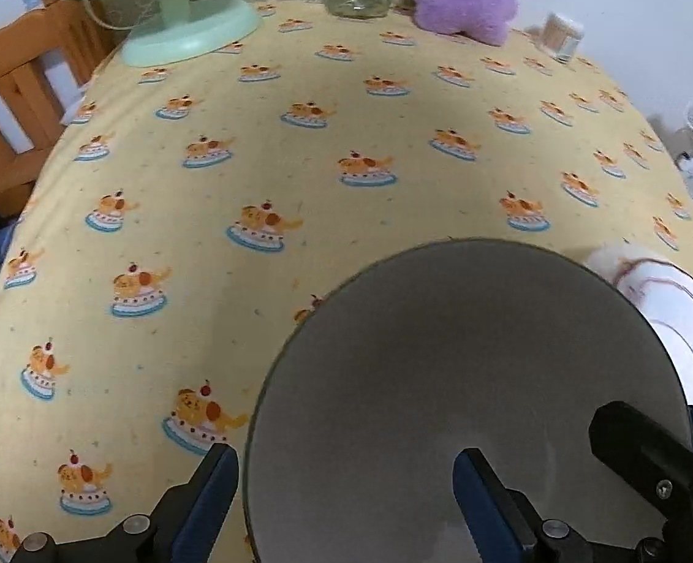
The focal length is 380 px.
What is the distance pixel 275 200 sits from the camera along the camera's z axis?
0.231m

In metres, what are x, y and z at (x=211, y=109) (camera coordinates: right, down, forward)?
(-0.109, -0.147, 0.276)

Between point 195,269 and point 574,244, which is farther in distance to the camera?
point 574,244

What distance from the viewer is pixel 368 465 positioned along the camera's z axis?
98 millimetres

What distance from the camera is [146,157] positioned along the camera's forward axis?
0.248 m

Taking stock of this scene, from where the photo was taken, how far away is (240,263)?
0.208 meters

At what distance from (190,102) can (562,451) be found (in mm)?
348

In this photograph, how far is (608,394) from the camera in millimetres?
90

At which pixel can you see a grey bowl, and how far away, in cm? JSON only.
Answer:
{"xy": [462, 414], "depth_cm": 11.2}

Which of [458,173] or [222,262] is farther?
[458,173]

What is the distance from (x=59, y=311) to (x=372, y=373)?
0.673ft

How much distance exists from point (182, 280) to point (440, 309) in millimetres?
154

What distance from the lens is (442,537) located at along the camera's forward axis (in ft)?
0.312

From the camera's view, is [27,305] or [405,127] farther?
[405,127]

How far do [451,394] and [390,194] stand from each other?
0.158 meters

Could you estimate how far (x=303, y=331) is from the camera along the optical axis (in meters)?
0.095

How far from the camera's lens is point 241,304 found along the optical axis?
19.7cm

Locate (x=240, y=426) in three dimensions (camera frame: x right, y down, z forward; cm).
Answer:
(-5.2, 6.9, 16.6)
